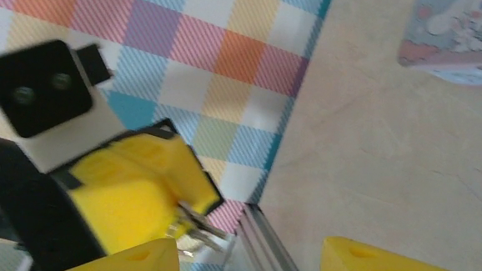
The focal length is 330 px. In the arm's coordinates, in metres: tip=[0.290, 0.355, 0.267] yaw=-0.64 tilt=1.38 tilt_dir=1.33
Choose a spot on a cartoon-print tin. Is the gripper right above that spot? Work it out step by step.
Cartoon-print tin: pixel (468, 4)
Spot straight below the gripper: right of the image
Gap right in the image ≈ 0.038 m (measured in the arm's xy plane; from this camera angle, the point appears left of the landing spot)
Gap up in the image ≈ 0.202 m
Image right, in the arm's axes = (cos(yaw), sin(yaw)) = (cos(-0.64), sin(-0.64)) = (0.802, -0.597)
Image up, in the arm's axes = (-sin(yaw), cos(yaw)) = (0.597, 0.802)
Move = gap right × image right + gap up × image up = 0.038 × (0.802, -0.597) + 0.202 × (0.597, 0.802) = (0.151, 0.139) m
Goal = tip + move = (0.290, 0.355) + (0.151, 0.139) = (0.441, 0.494) m
Distance to move = √(0.151² + 0.139²) = 0.205 m
Lined up (within 0.02 m)? 0.205 ≥ 0.02, so no
